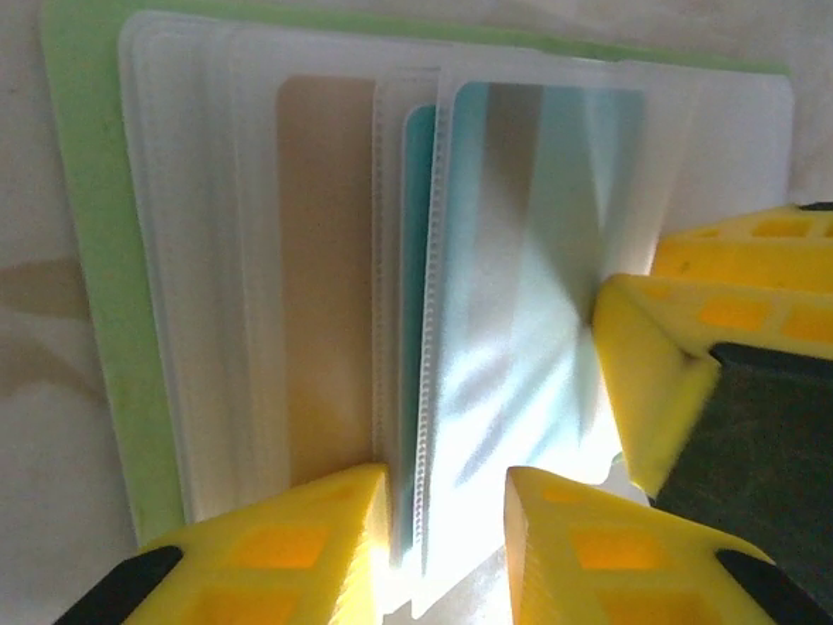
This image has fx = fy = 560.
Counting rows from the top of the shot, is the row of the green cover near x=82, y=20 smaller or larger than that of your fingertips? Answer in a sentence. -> The row number is smaller for the green cover near x=82, y=20.
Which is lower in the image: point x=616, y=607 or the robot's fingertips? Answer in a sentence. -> Point x=616, y=607 is lower in the image.
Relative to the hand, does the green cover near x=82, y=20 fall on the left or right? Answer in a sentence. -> The green cover near x=82, y=20 is positioned to the gripper's left.
